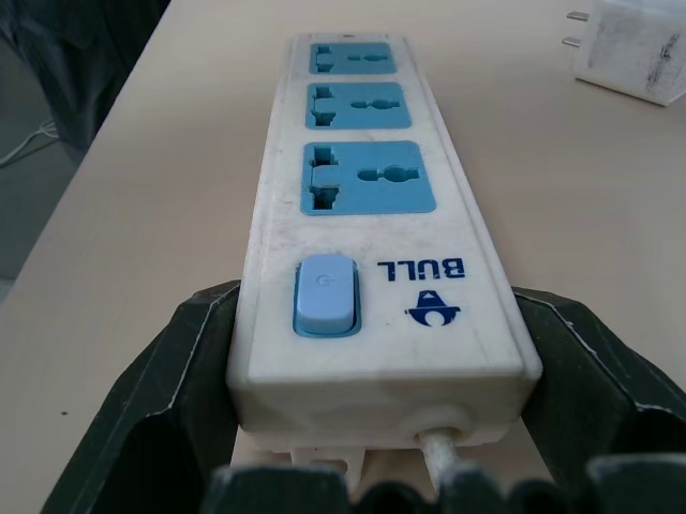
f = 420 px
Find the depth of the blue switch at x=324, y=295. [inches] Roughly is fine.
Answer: 3 in
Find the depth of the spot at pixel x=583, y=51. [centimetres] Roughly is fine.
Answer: 21 cm
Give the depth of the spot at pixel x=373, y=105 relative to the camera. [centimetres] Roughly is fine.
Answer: 14 cm
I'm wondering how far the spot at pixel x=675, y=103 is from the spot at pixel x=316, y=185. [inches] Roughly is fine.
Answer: 8 in
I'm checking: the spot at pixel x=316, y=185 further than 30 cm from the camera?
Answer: no
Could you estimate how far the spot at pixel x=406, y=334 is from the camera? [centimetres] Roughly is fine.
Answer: 7 cm
